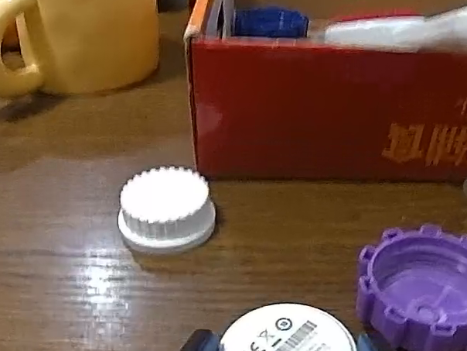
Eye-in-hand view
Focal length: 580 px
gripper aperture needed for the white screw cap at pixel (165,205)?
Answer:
39 mm
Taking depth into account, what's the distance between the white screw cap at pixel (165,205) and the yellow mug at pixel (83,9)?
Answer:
160 mm
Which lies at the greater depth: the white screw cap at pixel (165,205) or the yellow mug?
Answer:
the yellow mug
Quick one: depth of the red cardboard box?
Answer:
248 mm
